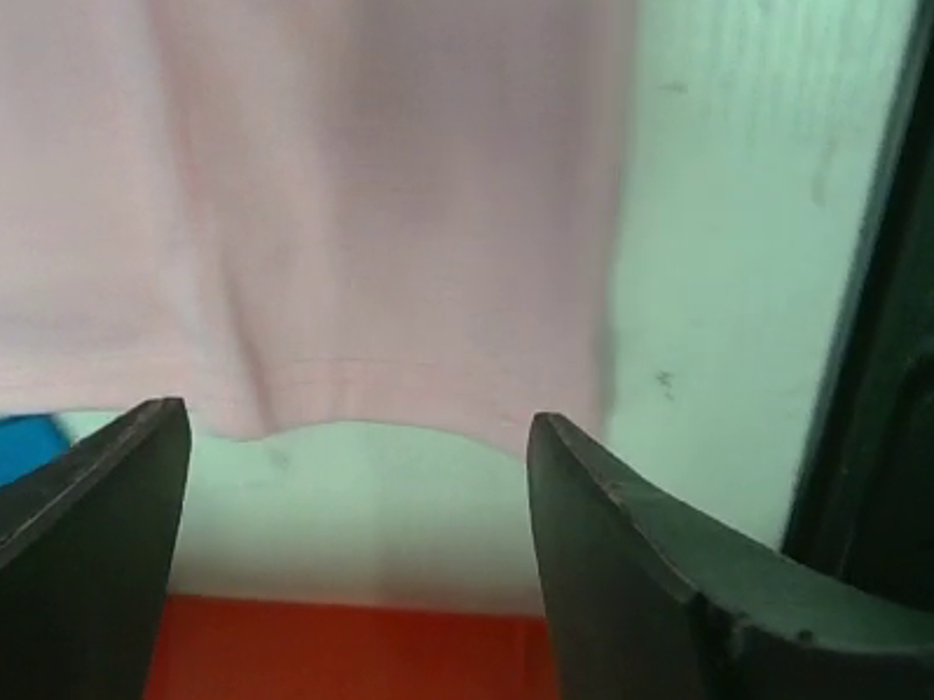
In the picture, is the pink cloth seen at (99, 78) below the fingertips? no
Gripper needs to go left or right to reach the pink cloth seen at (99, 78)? left
